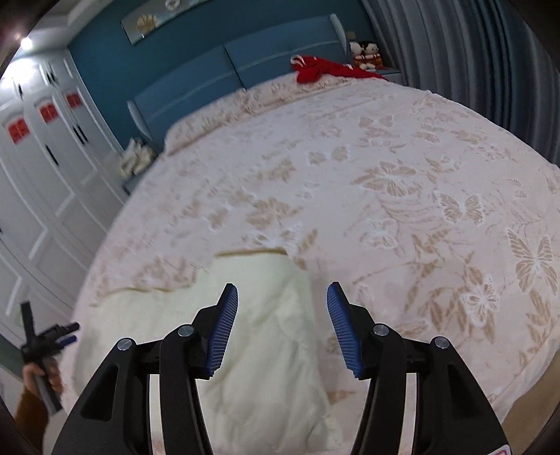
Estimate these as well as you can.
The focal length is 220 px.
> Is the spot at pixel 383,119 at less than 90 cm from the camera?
Yes.
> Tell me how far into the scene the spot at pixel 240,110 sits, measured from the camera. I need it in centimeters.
120.6 cm.
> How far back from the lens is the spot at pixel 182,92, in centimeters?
133.7 cm.
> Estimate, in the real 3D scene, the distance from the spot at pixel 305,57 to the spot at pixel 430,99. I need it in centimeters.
102.9 cm.
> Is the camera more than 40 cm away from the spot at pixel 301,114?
Yes.
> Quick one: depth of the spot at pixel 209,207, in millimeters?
574 mm.
